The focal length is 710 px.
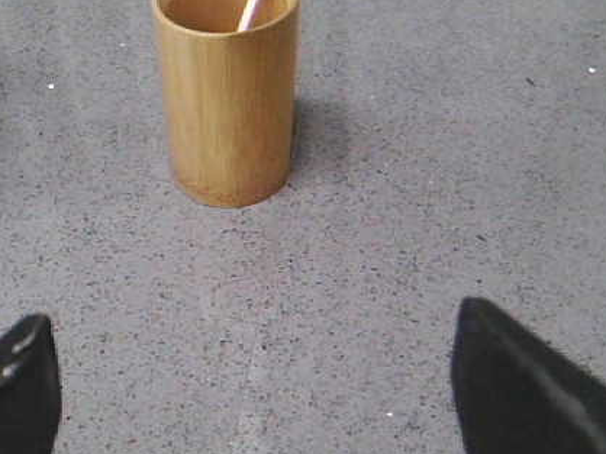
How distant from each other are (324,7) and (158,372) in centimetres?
37.1

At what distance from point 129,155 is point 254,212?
0.100 m

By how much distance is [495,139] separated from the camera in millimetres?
506

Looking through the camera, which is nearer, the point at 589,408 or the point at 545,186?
the point at 589,408

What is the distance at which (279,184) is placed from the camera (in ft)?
1.495

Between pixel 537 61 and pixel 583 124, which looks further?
pixel 537 61

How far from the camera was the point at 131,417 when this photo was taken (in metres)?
0.352

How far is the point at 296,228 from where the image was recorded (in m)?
0.438

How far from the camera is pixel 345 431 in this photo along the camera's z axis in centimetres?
35.5

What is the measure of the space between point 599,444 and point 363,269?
34.2cm

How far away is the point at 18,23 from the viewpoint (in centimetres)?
57.3

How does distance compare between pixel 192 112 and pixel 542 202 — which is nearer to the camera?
pixel 192 112

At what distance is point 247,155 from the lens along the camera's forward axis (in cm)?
41.3

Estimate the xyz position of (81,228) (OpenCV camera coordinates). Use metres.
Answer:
(-0.135, 0.001, 0.429)

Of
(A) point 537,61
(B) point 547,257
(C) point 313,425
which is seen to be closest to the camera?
(C) point 313,425

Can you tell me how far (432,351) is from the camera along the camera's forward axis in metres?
0.388

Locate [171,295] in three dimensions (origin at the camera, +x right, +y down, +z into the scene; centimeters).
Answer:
(-7.4, 3.8, 40.0)

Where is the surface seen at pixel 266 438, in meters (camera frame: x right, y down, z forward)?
(-0.018, 0.100, 0.349)

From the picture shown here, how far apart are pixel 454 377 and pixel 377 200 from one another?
0.342m

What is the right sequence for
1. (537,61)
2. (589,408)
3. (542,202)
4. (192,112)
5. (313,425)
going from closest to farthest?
(589,408)
(313,425)
(192,112)
(542,202)
(537,61)

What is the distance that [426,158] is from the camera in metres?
0.489

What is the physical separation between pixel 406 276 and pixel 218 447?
145 mm

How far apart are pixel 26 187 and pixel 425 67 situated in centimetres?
31.2
